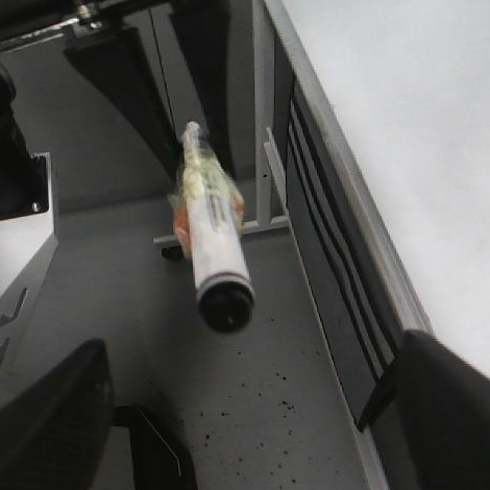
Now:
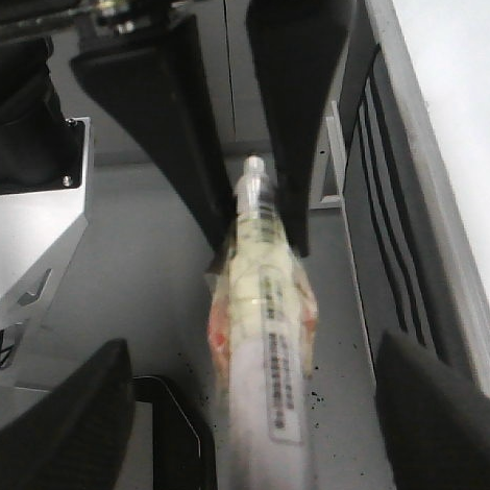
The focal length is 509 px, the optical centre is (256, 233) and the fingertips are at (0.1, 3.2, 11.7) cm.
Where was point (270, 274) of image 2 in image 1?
[208, 172]
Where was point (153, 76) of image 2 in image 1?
[117, 55]
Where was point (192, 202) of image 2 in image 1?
[152, 142]
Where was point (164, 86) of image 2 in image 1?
[124, 59]
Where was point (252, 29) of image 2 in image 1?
[174, 19]
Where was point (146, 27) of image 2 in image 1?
[108, 29]
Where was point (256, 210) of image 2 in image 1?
[196, 144]
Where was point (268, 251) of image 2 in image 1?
[205, 162]
